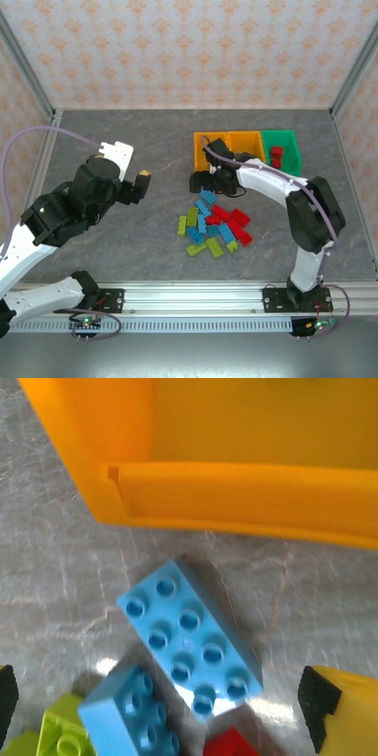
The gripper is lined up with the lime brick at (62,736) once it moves 2 inches to the left and 3 inches down.
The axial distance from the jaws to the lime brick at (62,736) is 1 inch.
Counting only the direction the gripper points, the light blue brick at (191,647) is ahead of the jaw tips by 1 inch.
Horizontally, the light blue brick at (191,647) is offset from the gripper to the right.
